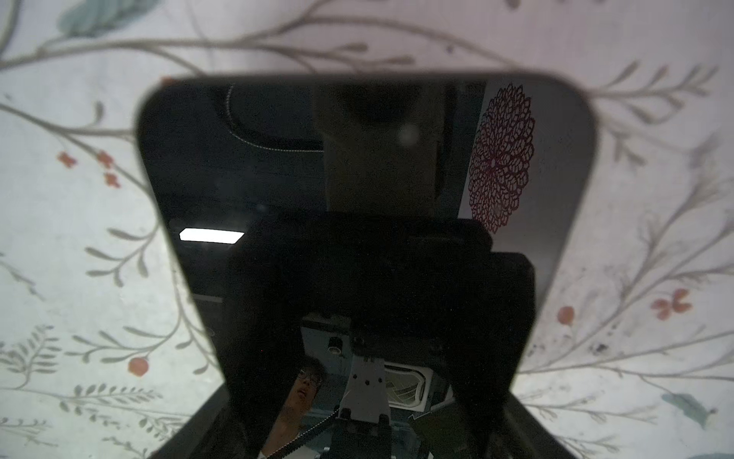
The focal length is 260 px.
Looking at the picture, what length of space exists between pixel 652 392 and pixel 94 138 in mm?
203

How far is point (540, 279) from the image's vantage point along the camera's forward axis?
3.13 inches

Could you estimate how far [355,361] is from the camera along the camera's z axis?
8.4 centimetres

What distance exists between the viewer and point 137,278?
0.081 metres

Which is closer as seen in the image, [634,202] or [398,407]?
[634,202]

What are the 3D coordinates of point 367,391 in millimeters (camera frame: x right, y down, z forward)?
(1, 45, 73)

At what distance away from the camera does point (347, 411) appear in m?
0.067

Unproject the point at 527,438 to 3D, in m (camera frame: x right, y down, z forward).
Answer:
(0.034, 0.043, 0.054)

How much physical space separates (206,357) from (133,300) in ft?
0.102

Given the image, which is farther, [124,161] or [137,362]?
[137,362]

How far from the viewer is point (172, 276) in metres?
0.081

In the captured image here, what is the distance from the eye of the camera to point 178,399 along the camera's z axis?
0.348 ft

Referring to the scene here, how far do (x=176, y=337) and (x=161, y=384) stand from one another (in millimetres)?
28

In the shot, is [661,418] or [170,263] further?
[661,418]

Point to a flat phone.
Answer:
(357,178)

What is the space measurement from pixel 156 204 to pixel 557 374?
5.76 inches

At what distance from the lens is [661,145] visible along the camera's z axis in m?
0.063

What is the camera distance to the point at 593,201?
69mm
